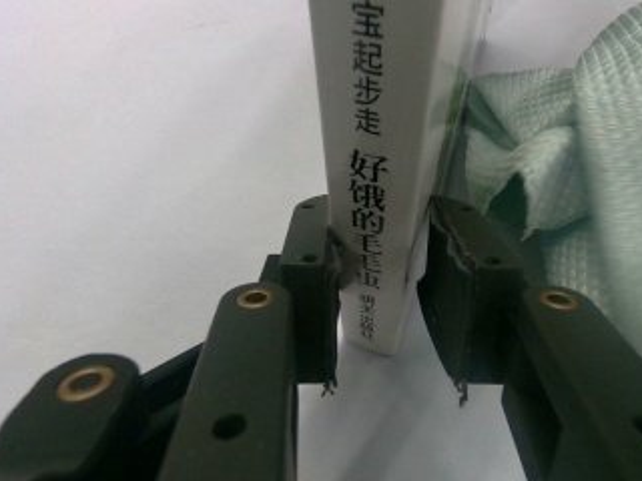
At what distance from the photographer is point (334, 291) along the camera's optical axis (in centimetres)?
8.5

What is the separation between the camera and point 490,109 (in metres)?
0.162

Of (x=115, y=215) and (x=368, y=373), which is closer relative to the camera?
(x=368, y=373)

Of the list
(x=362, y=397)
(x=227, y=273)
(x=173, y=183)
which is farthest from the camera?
(x=173, y=183)

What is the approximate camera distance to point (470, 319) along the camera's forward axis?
0.245 ft

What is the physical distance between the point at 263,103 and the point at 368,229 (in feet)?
0.424

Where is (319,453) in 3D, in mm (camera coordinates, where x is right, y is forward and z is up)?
(0, 108, -53)

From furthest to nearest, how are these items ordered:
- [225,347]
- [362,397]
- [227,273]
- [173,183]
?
[173,183], [227,273], [362,397], [225,347]

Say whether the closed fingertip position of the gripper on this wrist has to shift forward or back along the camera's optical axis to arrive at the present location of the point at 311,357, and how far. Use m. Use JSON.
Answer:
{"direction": "back", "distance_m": 0.031}

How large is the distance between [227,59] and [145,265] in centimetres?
11.9

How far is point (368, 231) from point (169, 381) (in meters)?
0.042

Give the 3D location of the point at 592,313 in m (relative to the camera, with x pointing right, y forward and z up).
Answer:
(0.043, 0.066, -0.012)

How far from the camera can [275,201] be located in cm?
15.8

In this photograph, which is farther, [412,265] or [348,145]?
[412,265]

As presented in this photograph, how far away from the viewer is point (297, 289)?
0.078 meters

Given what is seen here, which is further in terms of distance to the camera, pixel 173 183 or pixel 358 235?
pixel 173 183

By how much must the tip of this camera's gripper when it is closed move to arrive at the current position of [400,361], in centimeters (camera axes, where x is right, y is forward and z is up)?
(0.3, 0.7, -2.6)

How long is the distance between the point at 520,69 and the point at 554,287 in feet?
0.529

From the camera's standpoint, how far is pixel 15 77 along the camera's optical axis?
0.707 feet

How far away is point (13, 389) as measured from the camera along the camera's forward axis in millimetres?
125

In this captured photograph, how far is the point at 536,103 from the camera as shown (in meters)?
0.141

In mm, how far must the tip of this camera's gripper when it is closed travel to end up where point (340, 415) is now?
41

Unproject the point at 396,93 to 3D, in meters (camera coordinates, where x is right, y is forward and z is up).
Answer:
(0.011, 0.060, 0.021)

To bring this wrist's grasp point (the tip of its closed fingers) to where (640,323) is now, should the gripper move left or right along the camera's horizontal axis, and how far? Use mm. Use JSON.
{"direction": "right", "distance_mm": 65}

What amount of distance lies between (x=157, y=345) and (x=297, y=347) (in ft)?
0.210

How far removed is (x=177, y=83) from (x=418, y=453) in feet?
0.601

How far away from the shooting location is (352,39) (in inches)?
2.22
